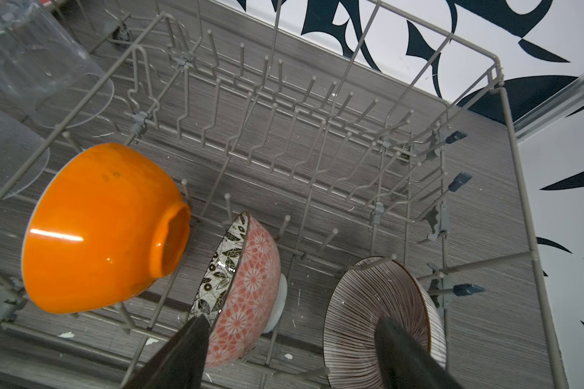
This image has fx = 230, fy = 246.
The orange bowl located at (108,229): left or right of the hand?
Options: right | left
left
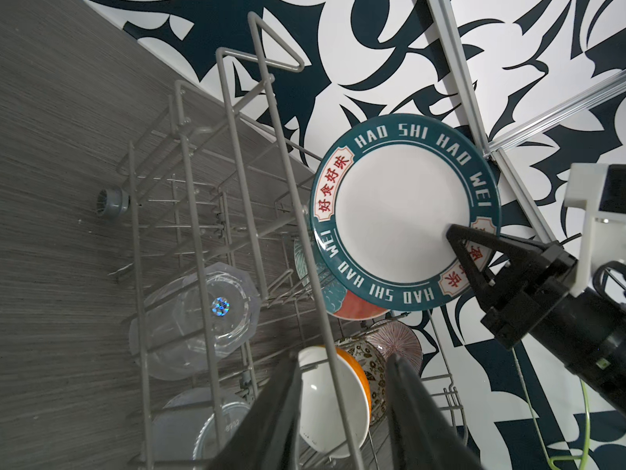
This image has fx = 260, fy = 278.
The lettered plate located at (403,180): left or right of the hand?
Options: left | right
right
